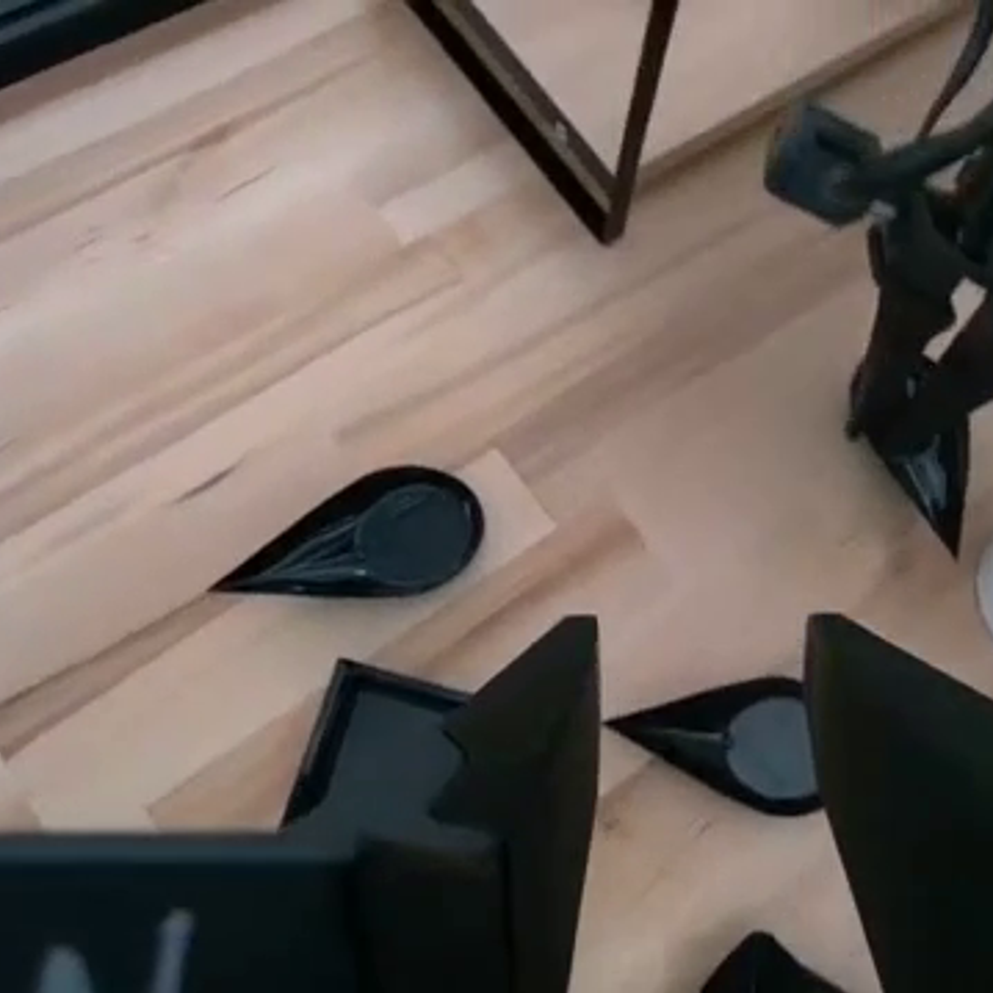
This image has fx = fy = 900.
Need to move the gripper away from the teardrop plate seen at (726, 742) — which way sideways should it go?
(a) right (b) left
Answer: (b) left
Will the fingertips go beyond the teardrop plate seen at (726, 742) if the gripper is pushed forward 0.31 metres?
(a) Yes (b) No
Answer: (a) Yes
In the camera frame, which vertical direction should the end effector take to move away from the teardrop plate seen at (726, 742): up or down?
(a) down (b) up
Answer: (b) up
